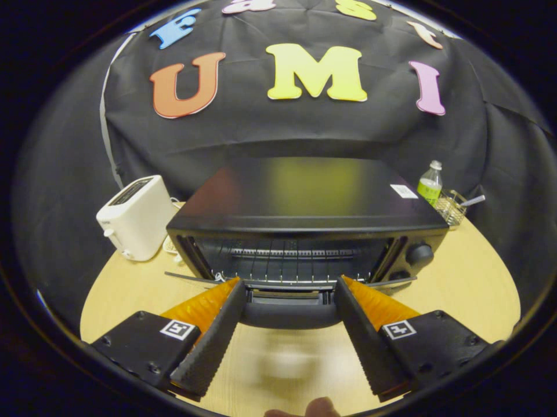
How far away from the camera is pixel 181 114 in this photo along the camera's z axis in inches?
19.84

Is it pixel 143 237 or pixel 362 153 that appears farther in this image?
pixel 362 153

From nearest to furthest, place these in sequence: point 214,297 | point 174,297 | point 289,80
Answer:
point 214,297 → point 174,297 → point 289,80

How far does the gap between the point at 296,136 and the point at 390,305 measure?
1.930 ft

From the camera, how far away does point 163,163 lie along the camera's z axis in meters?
0.593

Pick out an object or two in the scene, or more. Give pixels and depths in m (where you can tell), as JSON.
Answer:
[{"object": "door handle", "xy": [290, 313]}, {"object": "white toaster", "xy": [137, 217], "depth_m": 0.327}, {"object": "round table", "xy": [473, 272]}, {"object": "green bottle", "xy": [430, 184], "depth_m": 0.345}, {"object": "small wire basket", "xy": [451, 207]}, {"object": "toaster oven", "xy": [306, 223], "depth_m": 0.173}]

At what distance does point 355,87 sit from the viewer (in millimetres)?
453

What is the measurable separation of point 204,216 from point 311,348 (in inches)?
10.03

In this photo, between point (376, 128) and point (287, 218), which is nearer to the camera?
point (287, 218)

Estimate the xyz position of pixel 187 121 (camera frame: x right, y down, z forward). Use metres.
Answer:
(-0.320, -0.344, 0.520)

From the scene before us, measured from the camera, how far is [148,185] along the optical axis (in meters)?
0.369

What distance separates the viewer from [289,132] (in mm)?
558

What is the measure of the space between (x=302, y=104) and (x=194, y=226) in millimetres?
541

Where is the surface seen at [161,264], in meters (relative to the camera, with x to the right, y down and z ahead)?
(-0.273, 0.144, 0.348)

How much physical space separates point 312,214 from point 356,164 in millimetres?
199

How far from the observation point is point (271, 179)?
0.264 metres

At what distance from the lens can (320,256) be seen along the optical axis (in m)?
0.325

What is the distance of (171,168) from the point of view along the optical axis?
609 mm
